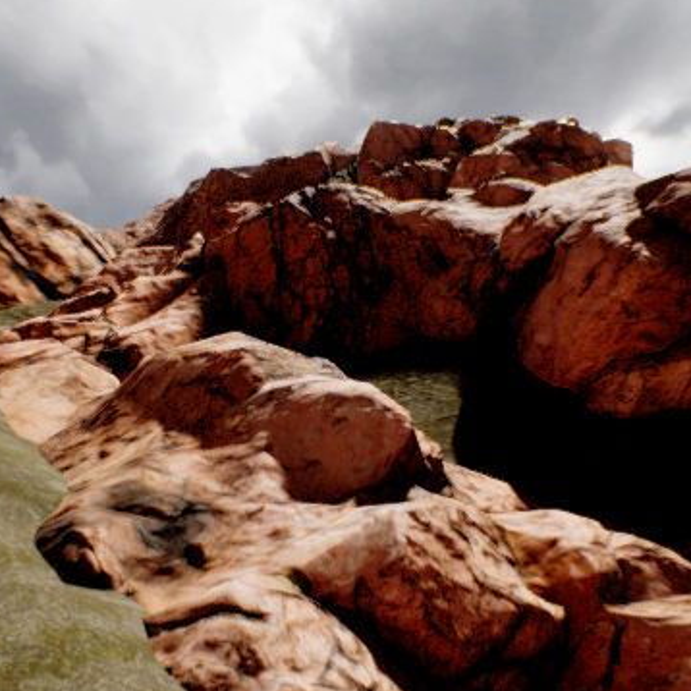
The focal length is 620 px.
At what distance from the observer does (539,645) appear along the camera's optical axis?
14.1 metres

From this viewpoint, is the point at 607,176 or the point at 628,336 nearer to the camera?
the point at 628,336

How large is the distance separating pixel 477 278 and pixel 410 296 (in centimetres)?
455

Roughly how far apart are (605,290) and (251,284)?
69.7ft

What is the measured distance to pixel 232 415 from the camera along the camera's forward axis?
17.7 m

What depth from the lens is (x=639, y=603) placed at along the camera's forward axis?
15.6 metres

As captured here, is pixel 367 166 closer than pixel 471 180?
No

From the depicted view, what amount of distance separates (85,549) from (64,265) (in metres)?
50.0

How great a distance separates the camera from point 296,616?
11.1 meters

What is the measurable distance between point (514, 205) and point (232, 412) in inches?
1332

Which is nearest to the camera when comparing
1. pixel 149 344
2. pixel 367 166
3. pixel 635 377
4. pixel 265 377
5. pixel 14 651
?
pixel 14 651

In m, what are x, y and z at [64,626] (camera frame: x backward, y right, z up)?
(-9.42, -4.60, -4.60)

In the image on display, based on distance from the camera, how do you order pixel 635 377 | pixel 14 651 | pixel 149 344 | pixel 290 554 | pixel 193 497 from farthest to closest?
pixel 149 344
pixel 635 377
pixel 193 497
pixel 290 554
pixel 14 651

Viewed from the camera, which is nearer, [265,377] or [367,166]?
[265,377]

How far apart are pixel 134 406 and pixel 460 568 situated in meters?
11.7

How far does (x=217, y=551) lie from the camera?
1347cm

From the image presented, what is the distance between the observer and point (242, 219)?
43.0 meters

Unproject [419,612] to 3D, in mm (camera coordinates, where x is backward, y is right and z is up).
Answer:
(-12282, 1459, -5419)

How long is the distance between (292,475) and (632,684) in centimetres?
911

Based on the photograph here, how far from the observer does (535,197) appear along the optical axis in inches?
1596

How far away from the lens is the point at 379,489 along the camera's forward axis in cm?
1530

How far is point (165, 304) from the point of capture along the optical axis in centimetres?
3971

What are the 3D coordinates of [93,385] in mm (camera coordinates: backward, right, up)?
(-25755, -10947, -1752)
